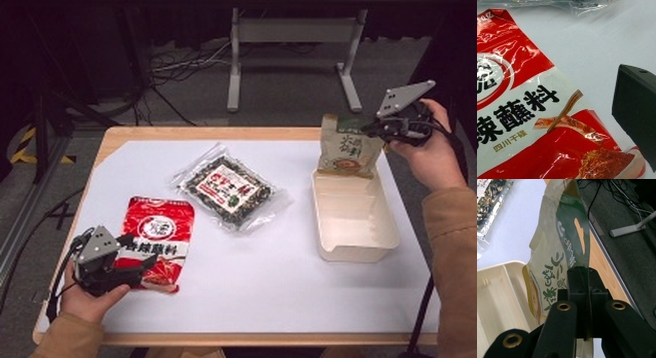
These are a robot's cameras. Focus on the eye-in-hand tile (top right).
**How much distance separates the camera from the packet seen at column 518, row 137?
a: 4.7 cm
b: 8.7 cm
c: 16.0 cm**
c

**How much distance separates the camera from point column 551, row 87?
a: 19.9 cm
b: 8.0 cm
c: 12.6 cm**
a

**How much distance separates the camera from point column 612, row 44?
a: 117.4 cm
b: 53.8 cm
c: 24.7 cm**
c

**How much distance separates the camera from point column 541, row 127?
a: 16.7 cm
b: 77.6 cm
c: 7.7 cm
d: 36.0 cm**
a

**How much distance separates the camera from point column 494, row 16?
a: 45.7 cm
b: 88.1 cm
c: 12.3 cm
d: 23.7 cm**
d

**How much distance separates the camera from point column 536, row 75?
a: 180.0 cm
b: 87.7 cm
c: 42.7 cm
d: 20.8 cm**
d

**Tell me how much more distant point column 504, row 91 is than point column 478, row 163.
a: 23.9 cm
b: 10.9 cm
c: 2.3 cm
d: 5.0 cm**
d

